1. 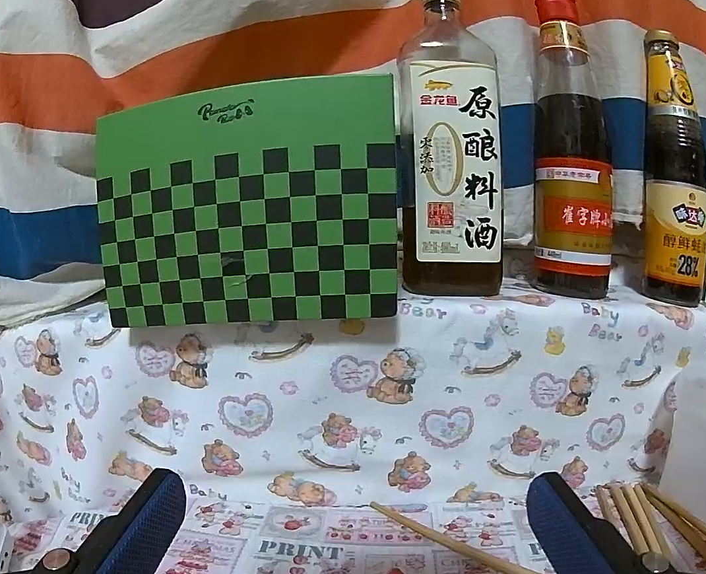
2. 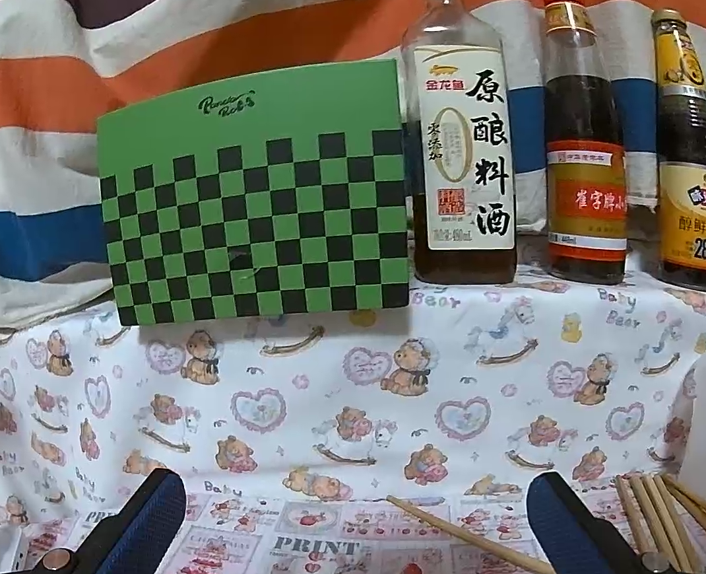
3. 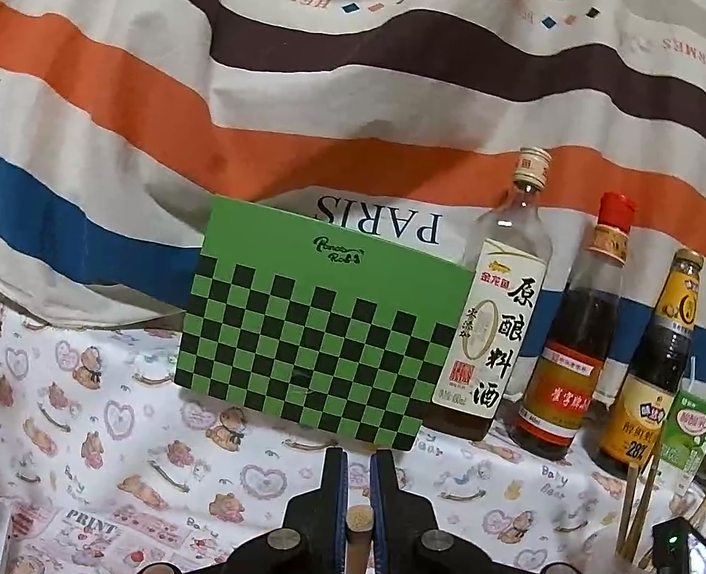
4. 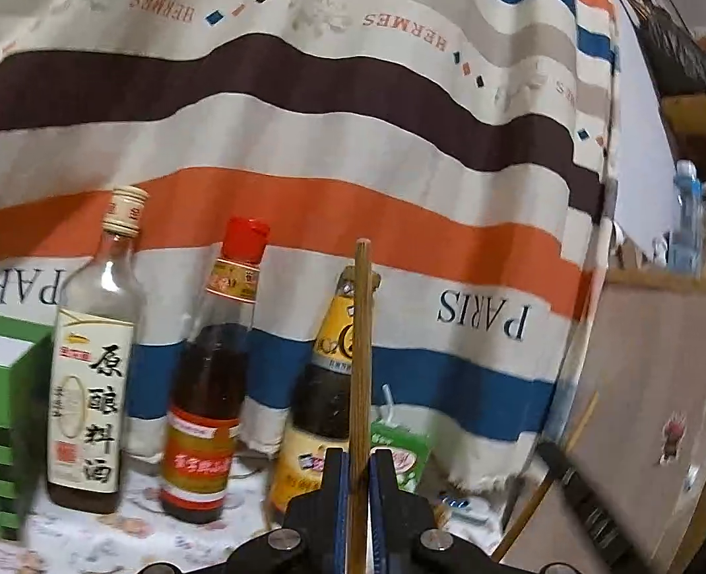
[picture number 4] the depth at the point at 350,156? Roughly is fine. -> 342 millimeters.
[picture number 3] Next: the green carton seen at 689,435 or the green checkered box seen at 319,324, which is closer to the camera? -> The green checkered box.
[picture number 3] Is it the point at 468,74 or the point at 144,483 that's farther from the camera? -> The point at 468,74.
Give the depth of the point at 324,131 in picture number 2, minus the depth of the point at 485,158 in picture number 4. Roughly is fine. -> -232 millimeters.
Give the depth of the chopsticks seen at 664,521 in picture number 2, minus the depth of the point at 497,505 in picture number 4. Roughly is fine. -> -277 millimeters.
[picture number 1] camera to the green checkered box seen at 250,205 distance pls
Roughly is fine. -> 206 millimeters.
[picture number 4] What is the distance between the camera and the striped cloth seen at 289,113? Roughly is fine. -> 349 millimeters.
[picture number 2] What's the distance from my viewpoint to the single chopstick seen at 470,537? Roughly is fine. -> 210 millimeters.
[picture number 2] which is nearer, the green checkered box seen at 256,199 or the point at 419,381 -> The green checkered box seen at 256,199.
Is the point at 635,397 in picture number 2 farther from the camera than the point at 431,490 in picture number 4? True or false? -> False.
